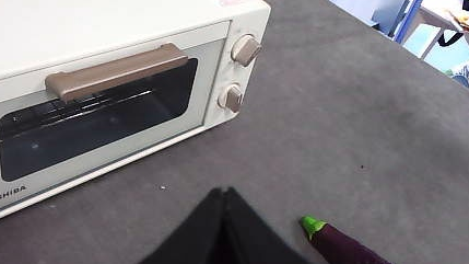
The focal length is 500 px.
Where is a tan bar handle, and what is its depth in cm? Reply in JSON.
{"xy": [74, 84], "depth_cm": 41.5}
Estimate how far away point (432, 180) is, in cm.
71.7
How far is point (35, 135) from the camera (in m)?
0.46
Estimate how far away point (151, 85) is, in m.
0.53
